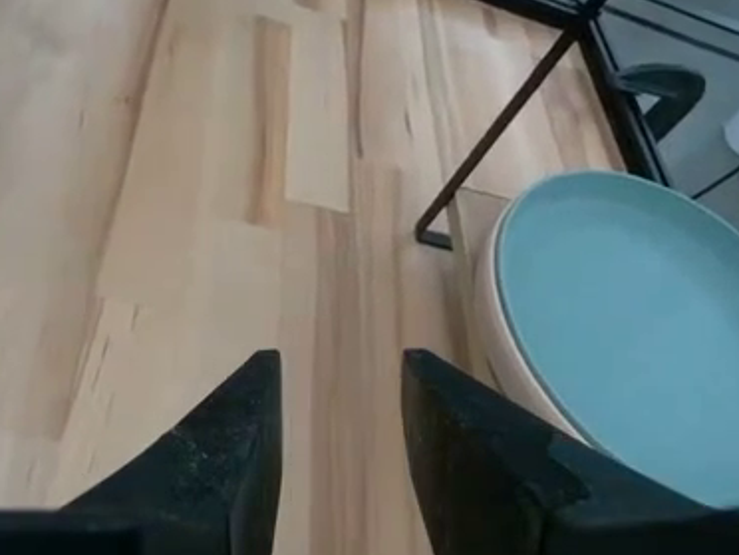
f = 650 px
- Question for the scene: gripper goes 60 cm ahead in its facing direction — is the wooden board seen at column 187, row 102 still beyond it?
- No.
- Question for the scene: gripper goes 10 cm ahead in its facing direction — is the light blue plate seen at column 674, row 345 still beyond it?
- Yes.
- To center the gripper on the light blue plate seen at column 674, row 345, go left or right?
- Right.
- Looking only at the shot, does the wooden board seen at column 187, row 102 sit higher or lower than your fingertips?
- Higher.
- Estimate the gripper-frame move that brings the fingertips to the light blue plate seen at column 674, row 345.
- 7.4 in to the right; 4.0 in down; 7.9 in forward.
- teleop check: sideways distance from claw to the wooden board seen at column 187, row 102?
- 3.0 in to the left.
